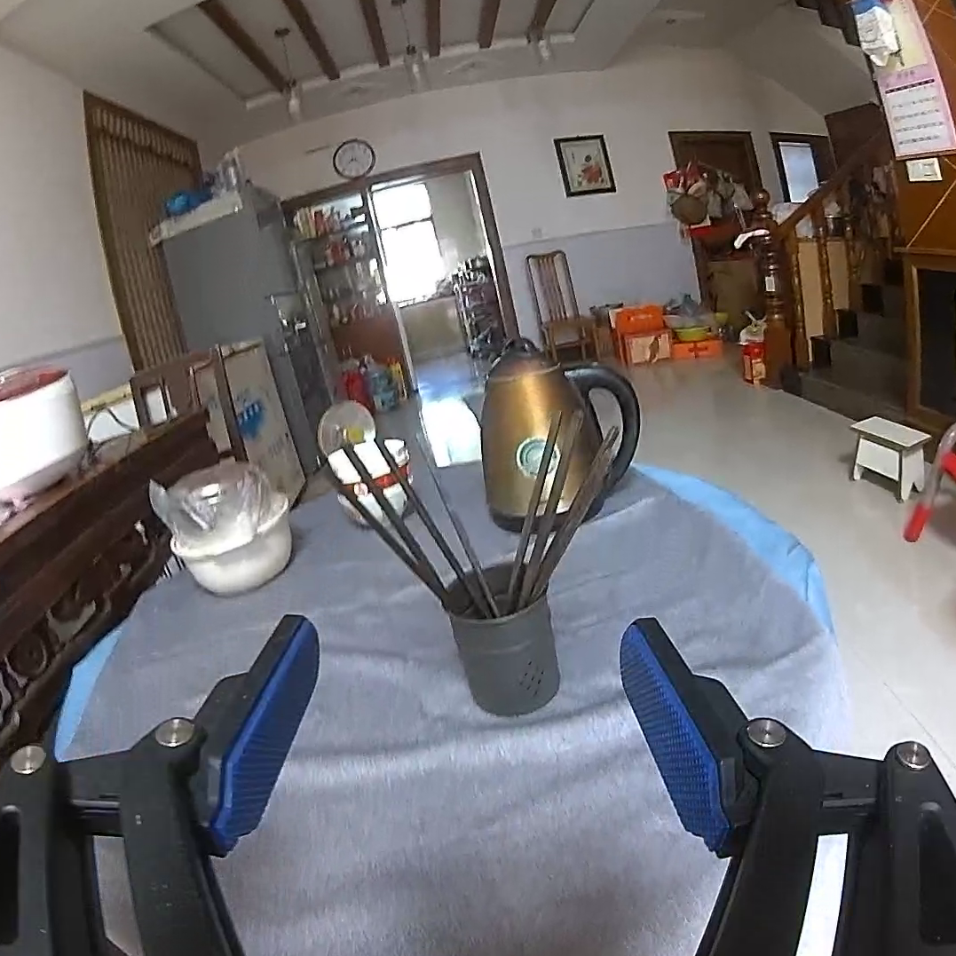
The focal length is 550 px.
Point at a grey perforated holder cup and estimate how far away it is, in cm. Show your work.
Location: (507, 658)
Edges: (458, 653), (553, 639)
Span in pixels = sqrt((553 - 458)^2 + (653 - 639)^2) = 96 px
True span ≈ 7.1 cm
Distance from the camera = focal length * true span / span in pixels = 550 * 7.1 / 96 = 40.7 cm
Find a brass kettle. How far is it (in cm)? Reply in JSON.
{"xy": [526, 385], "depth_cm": 63.9}
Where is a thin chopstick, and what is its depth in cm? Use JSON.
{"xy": [457, 517], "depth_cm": 76.4}
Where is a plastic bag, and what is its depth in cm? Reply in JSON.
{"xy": [216, 509], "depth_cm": 64.6}
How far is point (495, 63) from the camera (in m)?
3.49
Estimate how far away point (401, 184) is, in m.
4.27
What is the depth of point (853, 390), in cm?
222.4
